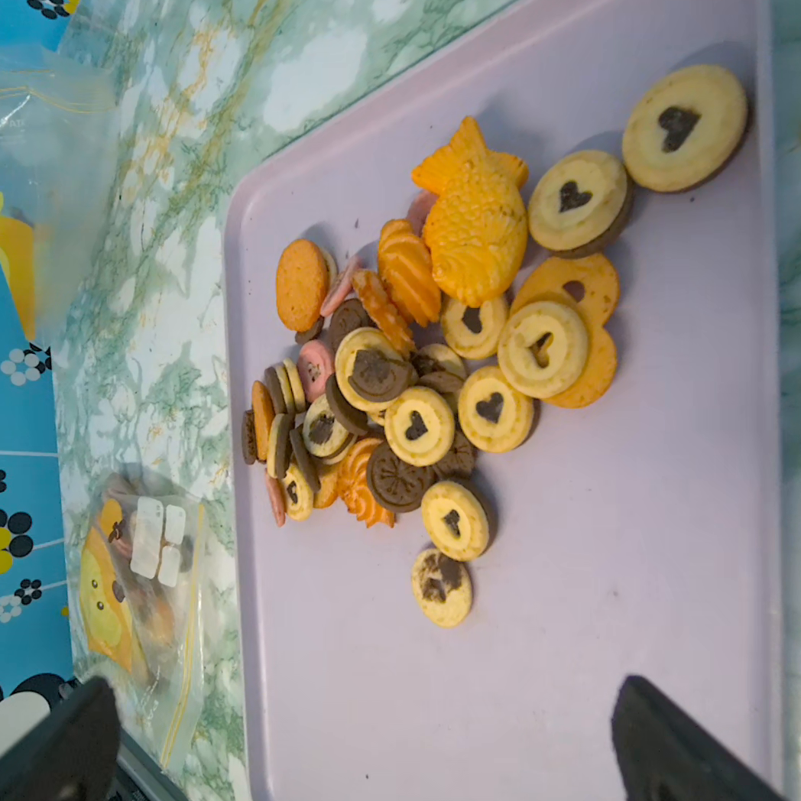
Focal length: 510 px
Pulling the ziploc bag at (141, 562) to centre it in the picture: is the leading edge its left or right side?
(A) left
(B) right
(B) right
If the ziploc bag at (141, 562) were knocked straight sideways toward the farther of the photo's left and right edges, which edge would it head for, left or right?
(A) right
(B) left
(A) right
